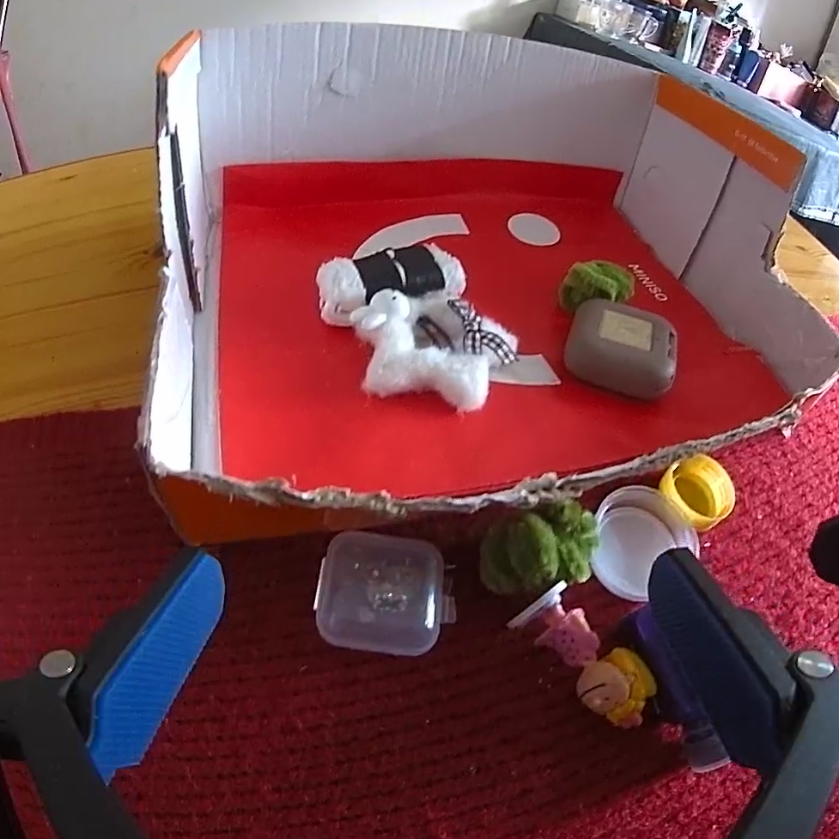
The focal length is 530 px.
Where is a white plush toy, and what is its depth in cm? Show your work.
Pixel: (426, 274)
Edges: (319, 295), (463, 271)
Size in the image = sqrt((463 - 319)^2 + (295 - 271)^2) = 146 px
Real size ≈ 6.4 cm
Depth = focal length * real size / size in the image = 530 * 6.4 / 146 = 23.2 cm
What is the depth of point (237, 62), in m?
0.209
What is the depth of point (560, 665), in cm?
14.2
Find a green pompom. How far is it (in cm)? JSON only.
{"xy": [588, 278], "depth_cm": 23.5}
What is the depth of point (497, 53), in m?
0.250
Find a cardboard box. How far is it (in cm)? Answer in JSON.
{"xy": [307, 146], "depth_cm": 25.8}
